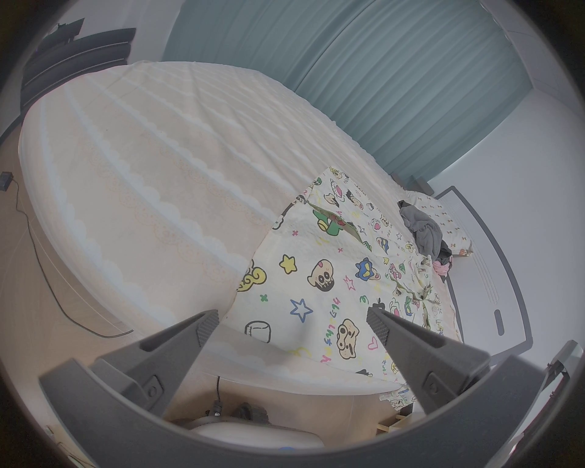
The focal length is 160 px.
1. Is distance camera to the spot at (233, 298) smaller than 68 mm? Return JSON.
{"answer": false}
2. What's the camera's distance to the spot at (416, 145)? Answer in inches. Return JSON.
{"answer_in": 47.5}
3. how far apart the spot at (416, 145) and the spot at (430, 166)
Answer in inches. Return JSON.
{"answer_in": 13.6}
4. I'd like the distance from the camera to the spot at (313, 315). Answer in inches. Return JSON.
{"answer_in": 6.2}
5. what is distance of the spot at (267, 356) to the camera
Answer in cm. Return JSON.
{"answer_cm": 11.6}
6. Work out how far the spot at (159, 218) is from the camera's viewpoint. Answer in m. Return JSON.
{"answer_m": 0.121}
